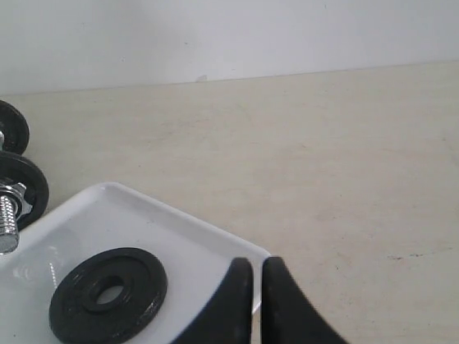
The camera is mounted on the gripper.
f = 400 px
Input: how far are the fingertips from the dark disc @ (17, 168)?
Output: 37.2 cm
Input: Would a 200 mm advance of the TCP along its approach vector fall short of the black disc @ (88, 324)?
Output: No
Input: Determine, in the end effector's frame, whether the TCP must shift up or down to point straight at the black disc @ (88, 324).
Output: Down
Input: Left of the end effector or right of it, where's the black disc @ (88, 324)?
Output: Left
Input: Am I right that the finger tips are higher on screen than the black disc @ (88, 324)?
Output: Yes
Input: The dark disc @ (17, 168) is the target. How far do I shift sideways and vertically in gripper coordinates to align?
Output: Left by 23.6 cm, then down by 6.1 cm
